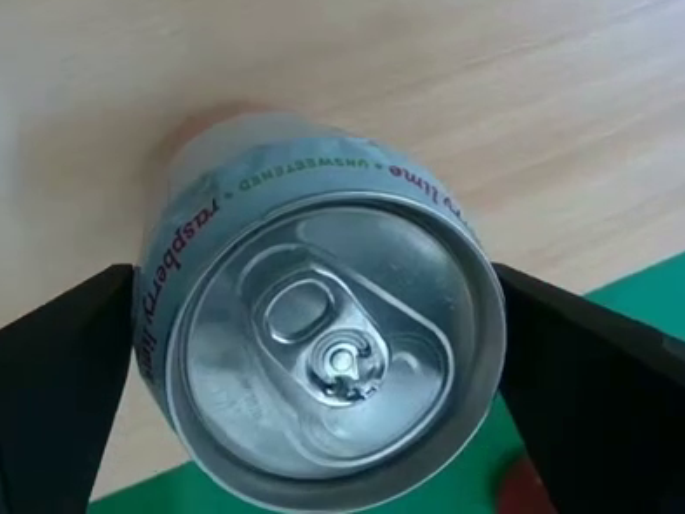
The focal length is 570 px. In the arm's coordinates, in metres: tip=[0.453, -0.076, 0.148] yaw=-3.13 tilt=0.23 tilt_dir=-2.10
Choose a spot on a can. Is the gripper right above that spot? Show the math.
Can: pixel (321, 302)
Spot straight below the gripper: (319, 296)
Gap right in the picture ~ -0.004 m
Gap up in the picture ~ 0.005 m
Picture right, in the arm's axes = (cos(yaw), sin(yaw)) = (cos(-3.13), sin(-3.13)) = (-1.000, -0.012)
Picture up, in the arm's axes = (-sin(yaw), cos(yaw)) = (0.012, -1.000)
Move = gap right * picture right + gap up * picture up = -0.004 * (-1.000, -0.012) + 0.005 * (0.012, -1.000) = (0.004, -0.005) m
Target = tip + move = (0.453, -0.076) + (0.004, -0.005) = (0.457, -0.081) m
Distance to move = sqrt(0.004**2 + (-0.005)**2) = 0.006 m
Lined up (within 0.02 m)? 0.006 < 0.02, so yes
